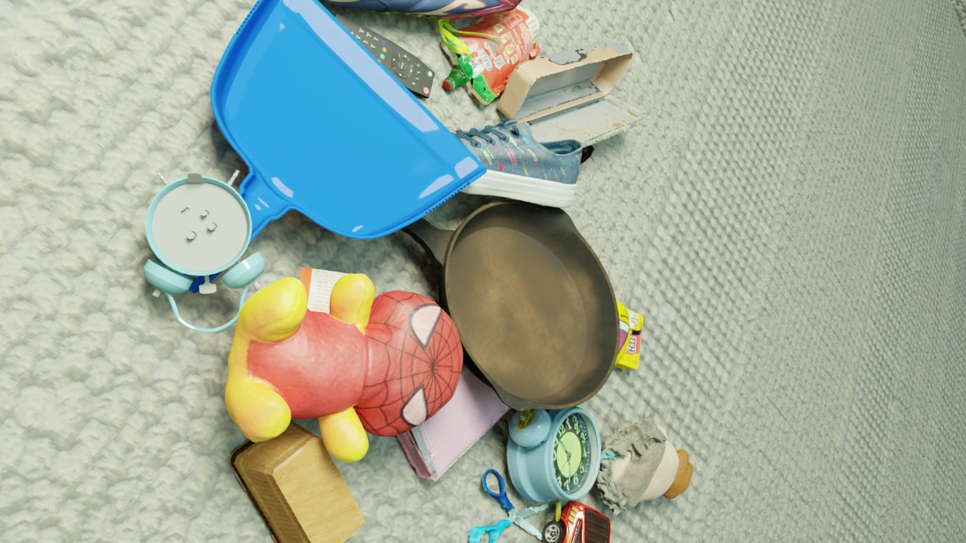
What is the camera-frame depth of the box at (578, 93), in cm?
85.4
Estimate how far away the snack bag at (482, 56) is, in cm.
80.0
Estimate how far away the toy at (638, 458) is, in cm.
88.2
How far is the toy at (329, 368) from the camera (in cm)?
57.3
